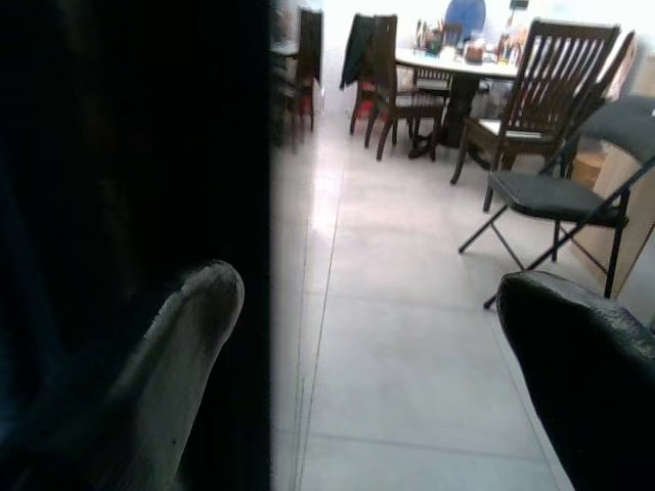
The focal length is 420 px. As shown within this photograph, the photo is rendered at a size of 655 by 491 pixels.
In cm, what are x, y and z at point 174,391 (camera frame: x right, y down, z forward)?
(-2.6, 2.5, 7.0)

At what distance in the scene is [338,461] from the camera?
2.864ft

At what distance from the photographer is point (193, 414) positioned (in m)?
0.085

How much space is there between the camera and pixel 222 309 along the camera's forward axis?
0.312 feet

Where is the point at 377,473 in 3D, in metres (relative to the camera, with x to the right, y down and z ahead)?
(0.111, 0.478, 0.860)

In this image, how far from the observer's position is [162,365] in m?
0.064

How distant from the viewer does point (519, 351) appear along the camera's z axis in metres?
0.094

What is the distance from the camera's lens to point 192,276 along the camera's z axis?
0.274 ft

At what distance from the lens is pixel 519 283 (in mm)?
93

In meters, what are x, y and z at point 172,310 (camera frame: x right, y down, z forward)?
(-0.026, 0.011, 0.071)

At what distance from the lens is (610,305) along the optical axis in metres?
0.073

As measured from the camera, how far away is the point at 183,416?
3.00 inches
